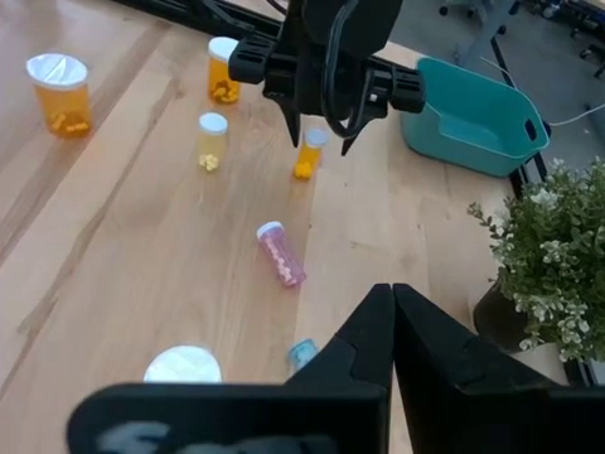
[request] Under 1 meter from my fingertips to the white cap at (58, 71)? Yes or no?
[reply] Yes
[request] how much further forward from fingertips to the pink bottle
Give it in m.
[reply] Approx. 0.268 meters
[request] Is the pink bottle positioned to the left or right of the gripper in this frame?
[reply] Left
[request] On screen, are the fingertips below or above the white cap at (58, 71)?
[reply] Below
